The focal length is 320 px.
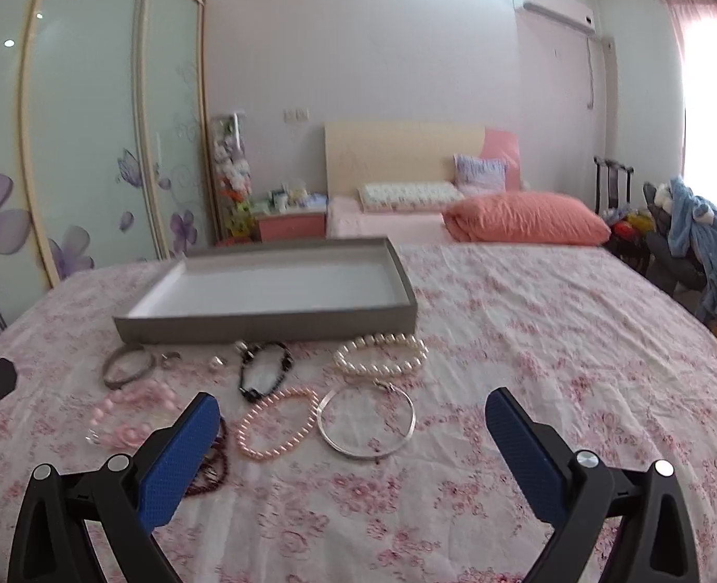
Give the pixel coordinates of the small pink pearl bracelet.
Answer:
(279,421)

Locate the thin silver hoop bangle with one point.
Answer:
(367,421)

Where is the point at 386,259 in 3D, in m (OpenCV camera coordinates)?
(0.039, -0.046, 0.450)

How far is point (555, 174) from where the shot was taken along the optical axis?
2260mm

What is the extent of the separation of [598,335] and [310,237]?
1.906m

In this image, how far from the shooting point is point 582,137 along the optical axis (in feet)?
6.916

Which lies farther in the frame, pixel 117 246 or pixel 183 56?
pixel 183 56

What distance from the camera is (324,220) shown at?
2012mm

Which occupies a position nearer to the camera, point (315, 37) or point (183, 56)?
point (183, 56)

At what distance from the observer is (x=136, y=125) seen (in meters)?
1.147

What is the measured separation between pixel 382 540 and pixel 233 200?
226.2cm

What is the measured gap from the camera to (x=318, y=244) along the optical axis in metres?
0.465

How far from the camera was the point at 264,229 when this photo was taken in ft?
6.580

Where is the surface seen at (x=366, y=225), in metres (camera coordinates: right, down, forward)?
(0.043, -0.346, 1.666)

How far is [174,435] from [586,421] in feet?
0.847

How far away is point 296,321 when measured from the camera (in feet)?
0.922

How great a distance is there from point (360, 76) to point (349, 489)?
2388 mm

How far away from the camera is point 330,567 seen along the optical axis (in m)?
0.116

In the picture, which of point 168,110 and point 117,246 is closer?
point 117,246
